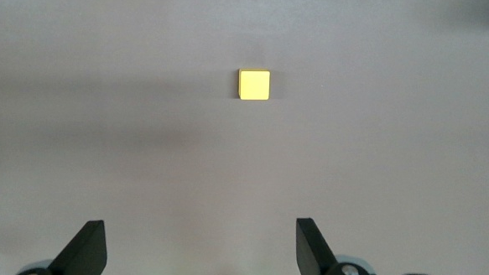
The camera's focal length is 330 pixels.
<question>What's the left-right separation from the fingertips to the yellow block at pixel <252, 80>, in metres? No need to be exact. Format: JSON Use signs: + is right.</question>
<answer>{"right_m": 0.07}</answer>
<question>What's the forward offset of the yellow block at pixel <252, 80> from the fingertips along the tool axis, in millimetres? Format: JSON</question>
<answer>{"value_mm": 404}</answer>
